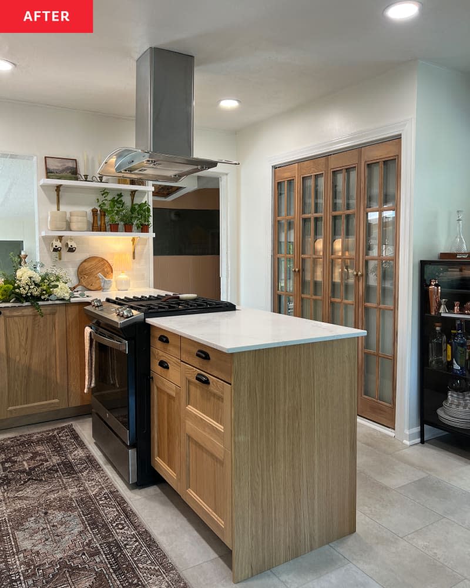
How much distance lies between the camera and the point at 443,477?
272 cm

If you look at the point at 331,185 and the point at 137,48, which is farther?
the point at 331,185

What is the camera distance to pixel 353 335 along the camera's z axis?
2.06 m

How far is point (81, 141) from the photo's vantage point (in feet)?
13.8

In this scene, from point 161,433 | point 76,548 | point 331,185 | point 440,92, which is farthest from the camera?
point 331,185

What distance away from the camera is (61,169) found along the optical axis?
410 cm

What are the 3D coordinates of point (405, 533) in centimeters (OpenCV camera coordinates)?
(78, 109, 217)

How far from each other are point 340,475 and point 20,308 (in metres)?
2.50

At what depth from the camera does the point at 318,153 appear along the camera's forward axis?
12.8 feet

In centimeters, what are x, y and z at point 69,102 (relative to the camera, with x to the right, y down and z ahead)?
(-138, -160, 397)

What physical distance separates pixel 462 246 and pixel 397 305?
0.56 meters

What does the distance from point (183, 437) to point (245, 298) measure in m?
2.86

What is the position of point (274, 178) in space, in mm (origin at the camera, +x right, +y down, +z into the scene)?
(369, -1091, 4480)

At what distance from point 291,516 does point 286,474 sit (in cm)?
18

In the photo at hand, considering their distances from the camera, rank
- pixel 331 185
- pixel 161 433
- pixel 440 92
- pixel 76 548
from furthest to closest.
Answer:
1. pixel 331 185
2. pixel 440 92
3. pixel 161 433
4. pixel 76 548

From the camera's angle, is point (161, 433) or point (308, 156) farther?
point (308, 156)

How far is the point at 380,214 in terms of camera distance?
338 centimetres

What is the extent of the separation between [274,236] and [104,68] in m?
2.10

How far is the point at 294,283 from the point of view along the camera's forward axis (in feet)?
14.1

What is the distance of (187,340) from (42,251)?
8.12ft

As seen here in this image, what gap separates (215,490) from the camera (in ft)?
6.44

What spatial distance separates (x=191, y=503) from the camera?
2.16m

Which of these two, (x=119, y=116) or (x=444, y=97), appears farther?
(x=119, y=116)
